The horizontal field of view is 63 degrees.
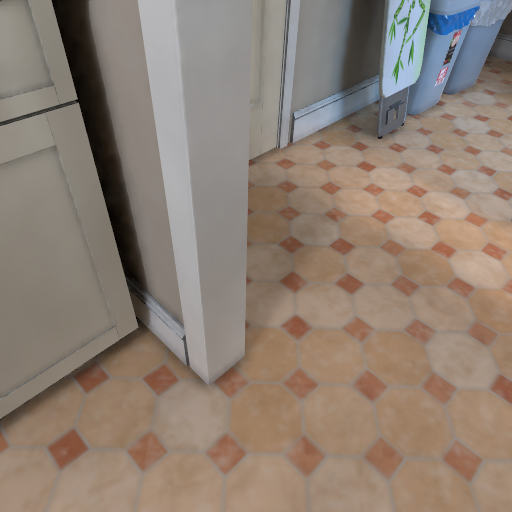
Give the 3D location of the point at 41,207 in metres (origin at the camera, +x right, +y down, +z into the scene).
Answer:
(-0.369, -0.083, 0.723)

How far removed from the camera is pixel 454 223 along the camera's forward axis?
5.144 feet

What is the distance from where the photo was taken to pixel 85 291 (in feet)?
2.928

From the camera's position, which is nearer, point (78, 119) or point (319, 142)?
point (78, 119)

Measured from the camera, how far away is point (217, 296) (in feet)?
2.843

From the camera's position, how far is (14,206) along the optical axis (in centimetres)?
68.8

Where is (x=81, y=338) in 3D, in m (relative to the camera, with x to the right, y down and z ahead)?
(-0.397, 0.188, 0.956)

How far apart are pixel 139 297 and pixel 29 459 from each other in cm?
42.6

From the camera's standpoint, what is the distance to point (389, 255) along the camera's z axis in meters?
1.429

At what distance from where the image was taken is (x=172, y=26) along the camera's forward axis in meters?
0.496

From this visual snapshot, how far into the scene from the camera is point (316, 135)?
2.037 meters

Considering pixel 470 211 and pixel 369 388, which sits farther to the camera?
pixel 470 211

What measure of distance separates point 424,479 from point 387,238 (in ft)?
2.641

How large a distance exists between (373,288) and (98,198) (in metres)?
0.872

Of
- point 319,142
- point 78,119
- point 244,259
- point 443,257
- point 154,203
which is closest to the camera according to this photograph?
point 78,119

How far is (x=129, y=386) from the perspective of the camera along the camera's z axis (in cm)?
105.0

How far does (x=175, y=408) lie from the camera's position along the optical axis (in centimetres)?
101.1

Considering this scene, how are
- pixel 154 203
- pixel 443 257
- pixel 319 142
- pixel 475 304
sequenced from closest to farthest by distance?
pixel 154 203, pixel 475 304, pixel 443 257, pixel 319 142

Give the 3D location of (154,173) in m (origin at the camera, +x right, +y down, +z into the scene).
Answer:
(-0.179, -0.145, 0.740)

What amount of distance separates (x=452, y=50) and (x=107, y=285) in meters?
2.061

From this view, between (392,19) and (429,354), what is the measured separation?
1.337 metres

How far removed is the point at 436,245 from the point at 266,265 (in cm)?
61.0

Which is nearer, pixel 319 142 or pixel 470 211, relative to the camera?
pixel 470 211
